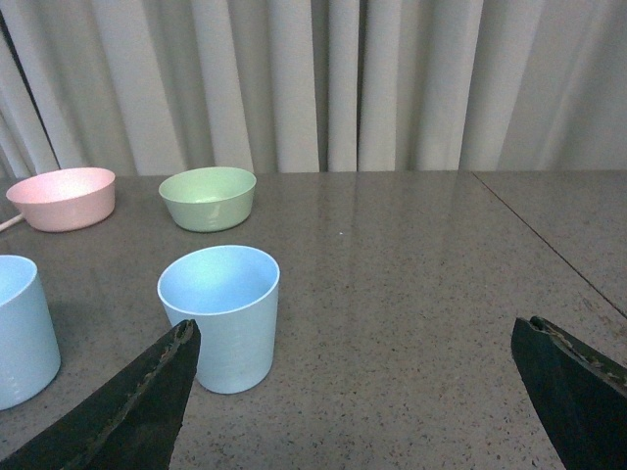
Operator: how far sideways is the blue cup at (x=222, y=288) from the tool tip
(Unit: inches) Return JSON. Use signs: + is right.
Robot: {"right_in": -3.0}
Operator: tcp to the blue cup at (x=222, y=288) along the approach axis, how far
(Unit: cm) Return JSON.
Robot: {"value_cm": 15.7}
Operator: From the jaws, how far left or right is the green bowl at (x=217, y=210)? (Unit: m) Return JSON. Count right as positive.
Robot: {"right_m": -0.120}
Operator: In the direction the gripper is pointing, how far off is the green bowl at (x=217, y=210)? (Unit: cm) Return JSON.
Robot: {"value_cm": 32.9}
